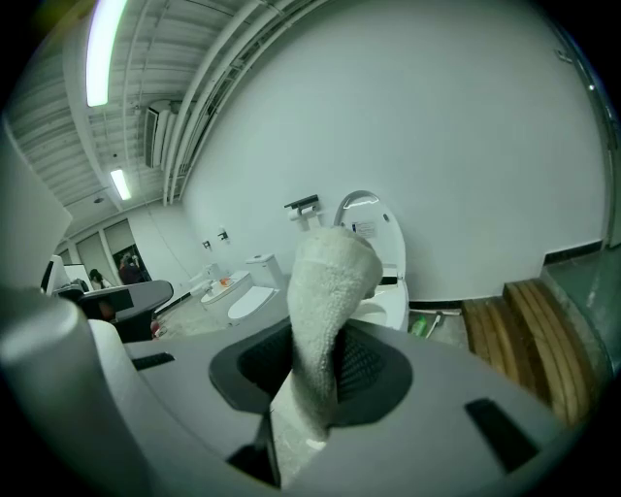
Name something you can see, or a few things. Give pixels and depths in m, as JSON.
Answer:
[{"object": "lid", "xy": [379, 228], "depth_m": 0.781}, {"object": "cloth", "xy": [325, 312], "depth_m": 0.080}]

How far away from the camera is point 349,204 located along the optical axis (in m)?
0.85

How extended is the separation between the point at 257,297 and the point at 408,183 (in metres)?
1.43

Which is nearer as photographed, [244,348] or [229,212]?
[244,348]

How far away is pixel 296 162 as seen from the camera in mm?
1060

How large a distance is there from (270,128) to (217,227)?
1.85 meters

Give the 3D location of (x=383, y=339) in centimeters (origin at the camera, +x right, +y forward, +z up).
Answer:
(3.6, 6.4, -4.7)

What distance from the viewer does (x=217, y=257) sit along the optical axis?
9.043 feet

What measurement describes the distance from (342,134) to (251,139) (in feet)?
3.03

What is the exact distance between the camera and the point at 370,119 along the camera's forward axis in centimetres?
68.5

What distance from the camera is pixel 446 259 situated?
75.0 cm

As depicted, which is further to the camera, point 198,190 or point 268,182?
point 198,190

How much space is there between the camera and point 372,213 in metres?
0.79

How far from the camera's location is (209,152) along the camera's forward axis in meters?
1.62

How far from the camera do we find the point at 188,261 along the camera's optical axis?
3.28m

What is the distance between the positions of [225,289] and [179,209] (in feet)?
11.36

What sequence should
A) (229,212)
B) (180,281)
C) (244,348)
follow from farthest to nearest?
(180,281)
(229,212)
(244,348)

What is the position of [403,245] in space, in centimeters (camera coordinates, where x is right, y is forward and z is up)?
(46.0, 67.9, 1.0)
